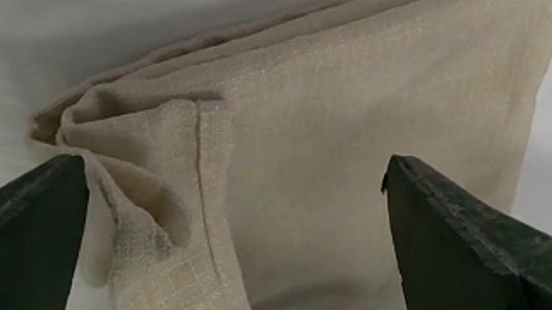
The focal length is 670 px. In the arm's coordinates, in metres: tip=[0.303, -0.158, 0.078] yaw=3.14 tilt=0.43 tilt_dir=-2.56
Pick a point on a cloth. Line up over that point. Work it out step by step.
Cloth: pixel (244, 161)
Spot straight below the gripper: (160, 19)
Gap right in the picture ≈ 0.021 m
Gap up in the picture ≈ -0.058 m
Picture right, in the arm's axes = (cos(yaw), sin(yaw)) = (cos(3.14), sin(3.14)) = (-1.000, 0.002)
Picture up, in the arm's axes = (-sin(yaw), cos(yaw)) = (-0.002, -1.000)
Move = gap right * picture right + gap up * picture up = 0.021 * (-1.000, 0.002) + (-0.058) * (-0.002, -1.000) = (-0.021, 0.058) m
New position = tip + move = (0.303, -0.158) + (-0.021, 0.058) = (0.282, -0.100) m
Distance to move = sqrt((-0.021)^2 + 0.058^2) = 0.062 m
Lined up to begin with (within 0.02 m)? 0.062 >= 0.02, so no
